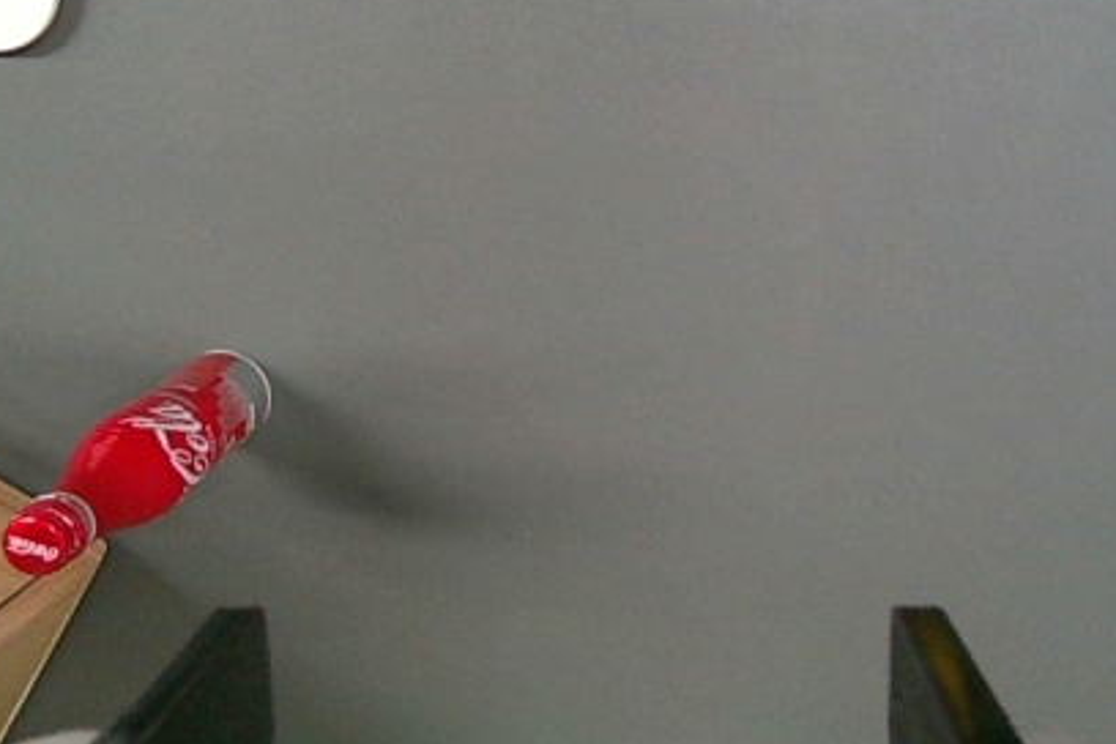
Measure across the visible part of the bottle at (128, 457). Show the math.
Actual span ≈ 5.0 cm
Endpoints: (102, 422), (167, 509)
Span in pixels = √((167 - 102)² + (509 - 422)²) = 109 px
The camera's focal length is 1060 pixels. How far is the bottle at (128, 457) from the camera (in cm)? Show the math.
Depth = focal length × actual span / span in pixels = 1060 × 5.0 / 109 = 48.6 cm
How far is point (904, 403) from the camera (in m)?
0.588
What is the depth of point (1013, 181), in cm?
55.9
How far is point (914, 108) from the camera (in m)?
0.550
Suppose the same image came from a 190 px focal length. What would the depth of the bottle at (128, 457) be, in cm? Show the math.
Depth = focal length × actual span / span in pixels = 190 × 5.0 / 109 = 8.7 cm
